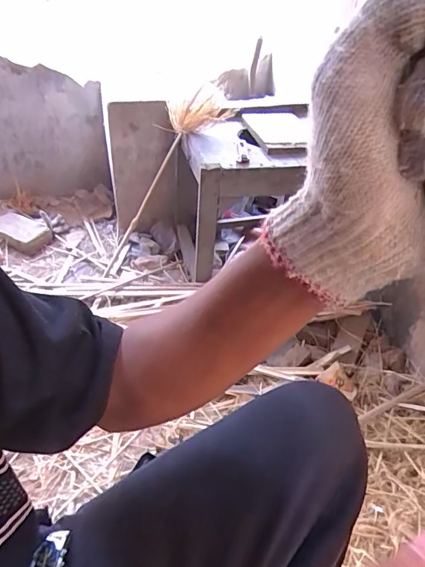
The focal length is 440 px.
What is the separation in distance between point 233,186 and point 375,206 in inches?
39.80

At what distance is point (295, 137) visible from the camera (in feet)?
4.54

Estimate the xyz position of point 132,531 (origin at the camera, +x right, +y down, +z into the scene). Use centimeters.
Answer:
(-6.8, 21.1, 37.8)

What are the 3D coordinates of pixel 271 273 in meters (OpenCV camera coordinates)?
(0.030, -0.005, 0.222)

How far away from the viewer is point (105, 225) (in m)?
1.75

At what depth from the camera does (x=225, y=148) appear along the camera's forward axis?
4.043 ft

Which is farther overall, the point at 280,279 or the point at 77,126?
the point at 77,126

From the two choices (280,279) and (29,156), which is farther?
(29,156)

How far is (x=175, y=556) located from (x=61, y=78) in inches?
72.20

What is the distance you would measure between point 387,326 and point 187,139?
2.616ft

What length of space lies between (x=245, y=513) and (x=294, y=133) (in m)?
1.24

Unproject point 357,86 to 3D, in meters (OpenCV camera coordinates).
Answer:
(0.049, -0.067, 0.150)

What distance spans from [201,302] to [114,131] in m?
1.41

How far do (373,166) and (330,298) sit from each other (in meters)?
0.07

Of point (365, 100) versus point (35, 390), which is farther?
point (35, 390)

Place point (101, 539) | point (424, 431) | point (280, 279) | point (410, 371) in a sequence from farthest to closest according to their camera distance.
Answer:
point (410, 371), point (424, 431), point (101, 539), point (280, 279)

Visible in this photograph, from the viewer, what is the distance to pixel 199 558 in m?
0.35

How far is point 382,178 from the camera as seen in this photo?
161 millimetres

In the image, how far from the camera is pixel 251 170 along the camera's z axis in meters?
1.10

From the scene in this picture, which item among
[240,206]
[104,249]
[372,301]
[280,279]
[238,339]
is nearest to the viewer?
[280,279]

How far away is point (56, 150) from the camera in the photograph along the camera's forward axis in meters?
1.90

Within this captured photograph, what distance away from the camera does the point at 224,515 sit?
14.16 inches

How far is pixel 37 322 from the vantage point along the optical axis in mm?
297
